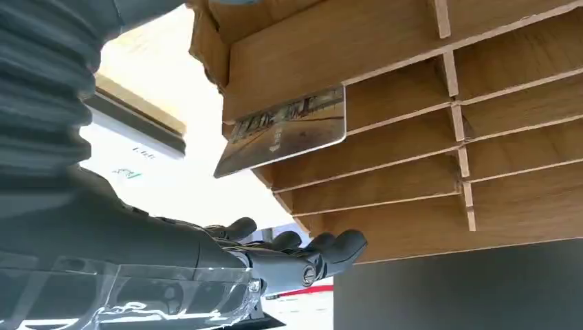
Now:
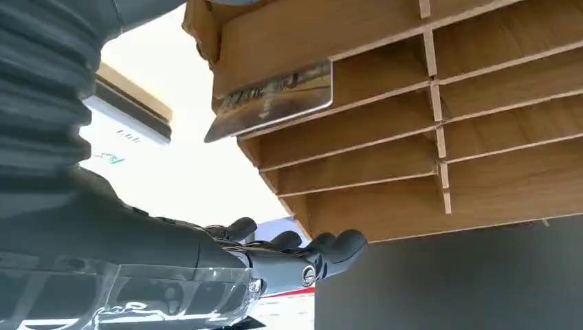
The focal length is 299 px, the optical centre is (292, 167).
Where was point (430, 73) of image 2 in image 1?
[451, 94]
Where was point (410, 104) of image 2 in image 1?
[429, 125]
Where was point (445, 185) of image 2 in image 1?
[469, 204]
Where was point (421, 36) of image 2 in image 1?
[440, 56]
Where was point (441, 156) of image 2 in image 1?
[464, 175]
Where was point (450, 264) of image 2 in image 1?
[475, 281]
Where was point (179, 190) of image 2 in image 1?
[195, 199]
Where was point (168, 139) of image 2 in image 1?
[182, 154]
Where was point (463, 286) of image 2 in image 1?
[490, 305]
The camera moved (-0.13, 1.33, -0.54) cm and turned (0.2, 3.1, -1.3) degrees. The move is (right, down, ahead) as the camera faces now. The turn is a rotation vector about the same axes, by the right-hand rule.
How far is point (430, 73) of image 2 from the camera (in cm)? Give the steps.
Same point in image 1: (451, 94)
Lens distortion: small
With the camera's turn undone = (451, 94) rotated by (-0.2, -3.1, 1.3) degrees = (432, 100)
Disparity in y = 100 - 73 = 27 px
Pixels from centre = 100 - 167 = -67 px
Depth = (focal length * move down - pixels from centre * move ahead) / disparity = (299 * 1.33 - (-67) * (-0.54)) / 27 = (397.67 - 36.18) / 27 = 361.49 / 27 = 13.4 cm
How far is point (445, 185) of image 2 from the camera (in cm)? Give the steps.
Same point in image 1: (469, 204)
Lens distortion: small
With the camera's turn undone = (469, 204) rotated by (-0.2, -3.1, 1.3) degrees = (447, 208)
Disparity in y = 208 - 185 = 23 px
Pixels from centre = 208 - 167 = 41 px
Depth = (focal length * move down - pixels from centre * move ahead) / disparity = (299 * 1.33 - 41 * (-0.54)) / 23 = (397.67 - (-22.14)) / 23 = 419.81 / 23 = 18.3 cm
